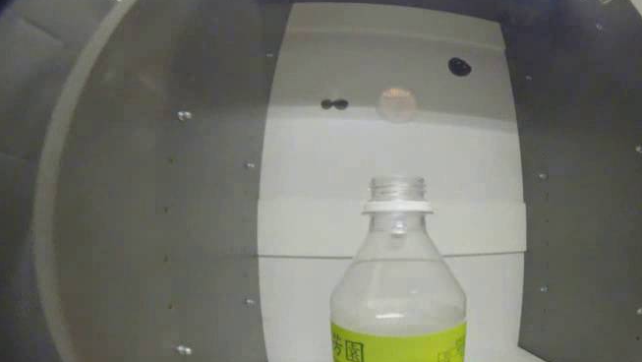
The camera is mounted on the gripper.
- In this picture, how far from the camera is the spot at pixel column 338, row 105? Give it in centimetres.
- roughly 42.1 centimetres
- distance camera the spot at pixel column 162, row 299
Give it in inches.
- roughly 6.2 inches
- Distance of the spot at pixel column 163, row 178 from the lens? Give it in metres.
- roughly 0.172 metres
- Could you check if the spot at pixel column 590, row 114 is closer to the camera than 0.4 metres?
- yes
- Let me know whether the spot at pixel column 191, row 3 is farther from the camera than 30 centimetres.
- no
